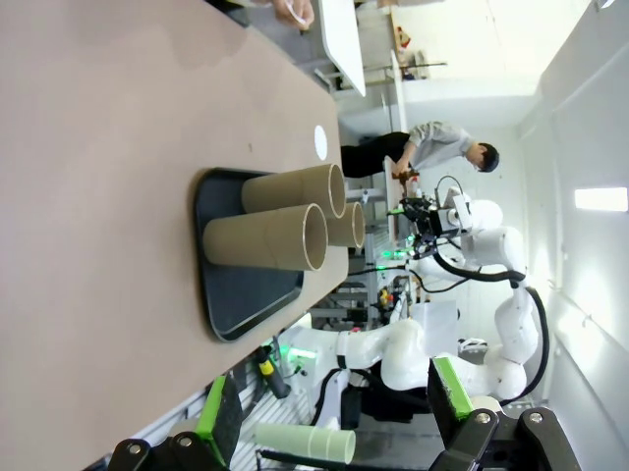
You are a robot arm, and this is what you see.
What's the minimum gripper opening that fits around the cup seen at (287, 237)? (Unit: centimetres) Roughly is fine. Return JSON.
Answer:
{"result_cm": 7}
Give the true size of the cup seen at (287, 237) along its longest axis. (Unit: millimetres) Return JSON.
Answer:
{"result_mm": 173}
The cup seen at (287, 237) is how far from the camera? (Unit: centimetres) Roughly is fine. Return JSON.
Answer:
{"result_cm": 42}
